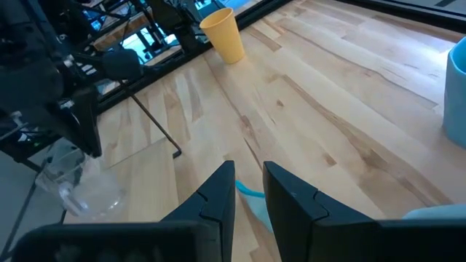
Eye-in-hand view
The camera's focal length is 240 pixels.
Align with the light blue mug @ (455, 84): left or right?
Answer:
The answer is right.
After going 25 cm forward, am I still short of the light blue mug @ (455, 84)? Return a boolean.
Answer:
false
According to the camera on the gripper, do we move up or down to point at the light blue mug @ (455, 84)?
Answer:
Camera frame says up.
